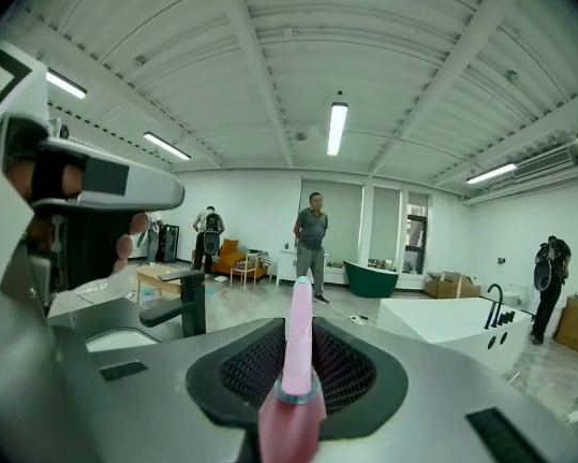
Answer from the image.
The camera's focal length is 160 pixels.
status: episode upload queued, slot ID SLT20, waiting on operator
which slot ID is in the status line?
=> The slot ID is SLT20.
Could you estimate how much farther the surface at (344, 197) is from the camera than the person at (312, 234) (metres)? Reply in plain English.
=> 1.47 m, approximately.
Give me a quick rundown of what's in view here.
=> A wide-angle view of a bright white room with bar lights on the ceiling and a gripper holding a slim pink object up close. A man in a dark shirt and grey trousers stands near the middle, with people wearing backpack-like gear on the left and right. There's also a dark green tub, a white tub with black taps, some cardboard boxes and a small wooden table.
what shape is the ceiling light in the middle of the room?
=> long, thin bar
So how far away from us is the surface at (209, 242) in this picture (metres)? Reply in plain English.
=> About 3.14 m from the camera.
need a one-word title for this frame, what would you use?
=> Showroom
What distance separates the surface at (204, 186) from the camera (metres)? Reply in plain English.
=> It's about 4.28 m away.
